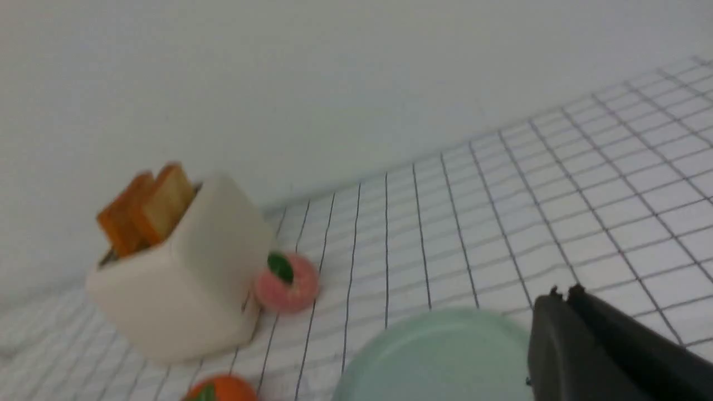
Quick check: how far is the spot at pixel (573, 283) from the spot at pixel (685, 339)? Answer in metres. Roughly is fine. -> 0.11 m
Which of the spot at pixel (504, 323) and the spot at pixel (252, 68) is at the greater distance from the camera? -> the spot at pixel (252, 68)
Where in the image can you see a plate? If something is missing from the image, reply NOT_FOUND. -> (434, 356)
